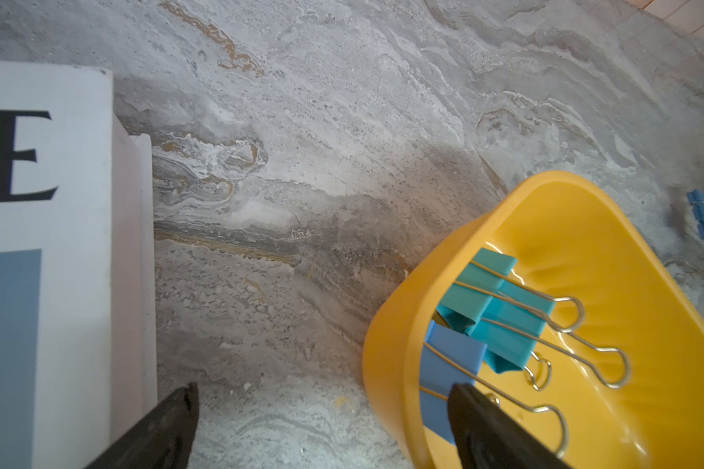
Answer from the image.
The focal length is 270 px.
<question>If the gripper were to line up with the shallow mustard-yellow plastic tray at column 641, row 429, would it shift left or right?</question>
<answer>Right.</answer>
<question>Along the gripper's pointing direction, would the shallow mustard-yellow plastic tray lie beyond a 2.1 centimeters advance? Reply YES or NO.</question>
<answer>YES.</answer>
<question>How much up-down offset separates the shallow mustard-yellow plastic tray from the TCP's approach line in the tool frame?</question>
<answer>Down: 9.7 centimeters.</answer>
